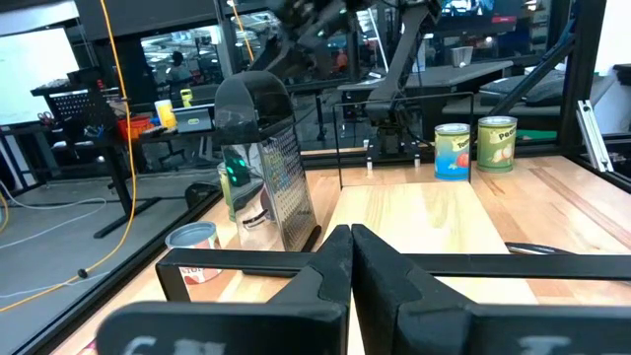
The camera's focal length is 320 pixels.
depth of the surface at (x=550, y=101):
0.81 m.
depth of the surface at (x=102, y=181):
4.04 m.
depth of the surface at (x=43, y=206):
3.54 m.
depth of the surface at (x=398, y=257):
0.08 m.
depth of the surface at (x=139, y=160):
3.93 m.
